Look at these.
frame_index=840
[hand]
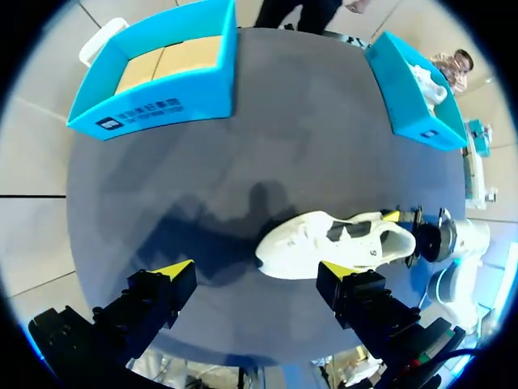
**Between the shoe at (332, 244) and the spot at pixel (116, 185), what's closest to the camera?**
The shoe at (332, 244)

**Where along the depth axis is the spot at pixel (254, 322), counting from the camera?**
30.9 centimeters

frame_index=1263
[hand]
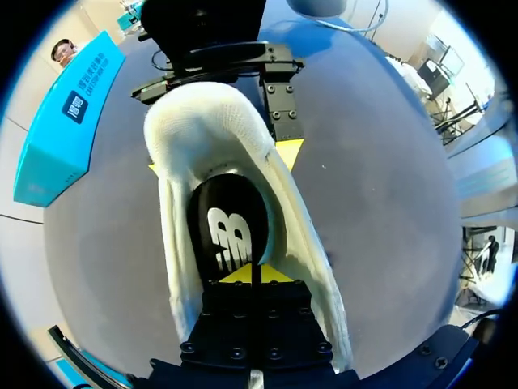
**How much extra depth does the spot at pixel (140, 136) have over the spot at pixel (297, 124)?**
7.1 centimeters

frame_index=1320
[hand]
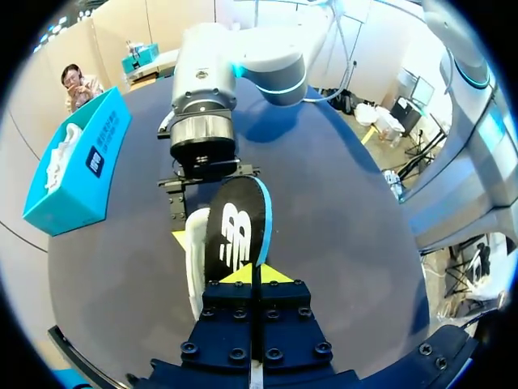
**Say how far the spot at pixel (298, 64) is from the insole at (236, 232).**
25.2 centimeters

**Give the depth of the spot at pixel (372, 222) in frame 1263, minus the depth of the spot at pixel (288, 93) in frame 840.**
-15.6 centimeters

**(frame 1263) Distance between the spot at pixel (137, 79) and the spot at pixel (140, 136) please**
16.9 centimeters

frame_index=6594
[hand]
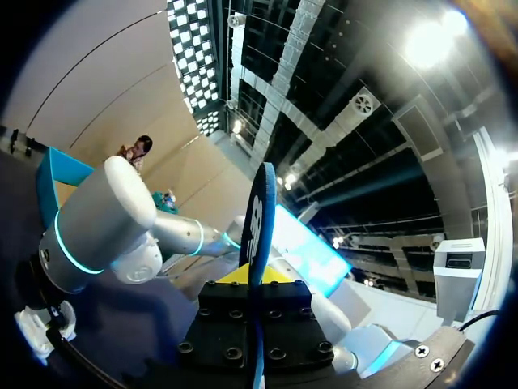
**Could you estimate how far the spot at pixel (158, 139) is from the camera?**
213.7 centimeters

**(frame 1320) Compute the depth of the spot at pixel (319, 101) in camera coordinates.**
46.4 centimeters

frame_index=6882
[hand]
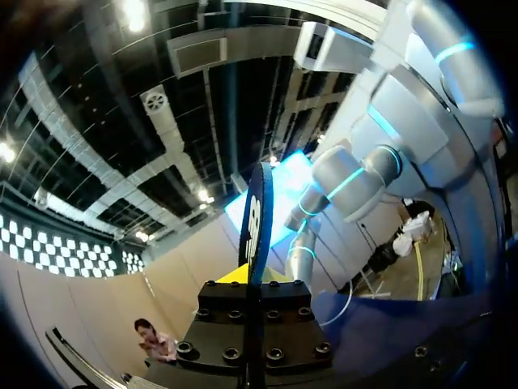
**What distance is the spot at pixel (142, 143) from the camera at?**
418.1 centimeters

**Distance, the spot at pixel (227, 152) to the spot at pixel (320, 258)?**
564.8 centimeters

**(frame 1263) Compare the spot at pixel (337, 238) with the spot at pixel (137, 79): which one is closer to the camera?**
The spot at pixel (337, 238)

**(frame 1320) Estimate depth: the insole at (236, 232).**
12.0 centimeters

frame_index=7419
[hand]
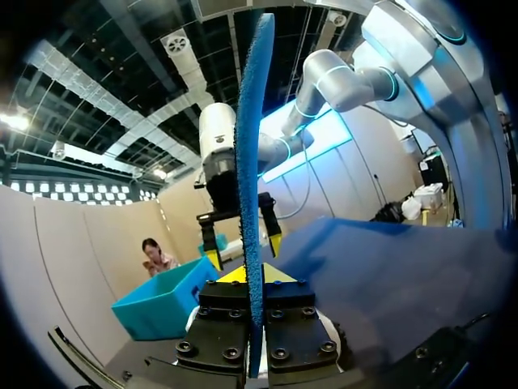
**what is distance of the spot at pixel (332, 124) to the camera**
148.2 centimeters

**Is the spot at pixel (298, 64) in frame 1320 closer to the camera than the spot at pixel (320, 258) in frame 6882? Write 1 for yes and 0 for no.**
1

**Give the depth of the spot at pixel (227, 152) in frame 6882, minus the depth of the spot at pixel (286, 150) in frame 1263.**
651.9 centimeters

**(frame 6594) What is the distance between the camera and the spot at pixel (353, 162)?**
490.4 centimeters

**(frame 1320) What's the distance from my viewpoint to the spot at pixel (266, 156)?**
33.8 centimeters

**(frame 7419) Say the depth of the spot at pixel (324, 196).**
213.8 centimeters

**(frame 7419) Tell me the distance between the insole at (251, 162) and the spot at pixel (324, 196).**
226.3 centimeters

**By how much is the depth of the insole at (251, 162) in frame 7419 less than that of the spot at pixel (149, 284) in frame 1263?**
9.2 centimeters

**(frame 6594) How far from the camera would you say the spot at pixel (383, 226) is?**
522.3 centimeters

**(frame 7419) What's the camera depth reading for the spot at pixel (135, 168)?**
571.3 centimeters

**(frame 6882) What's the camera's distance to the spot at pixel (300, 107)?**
628.8 centimeters

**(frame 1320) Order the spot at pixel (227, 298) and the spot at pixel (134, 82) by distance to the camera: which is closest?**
The spot at pixel (227, 298)

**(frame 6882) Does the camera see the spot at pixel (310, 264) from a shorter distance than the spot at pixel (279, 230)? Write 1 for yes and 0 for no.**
1

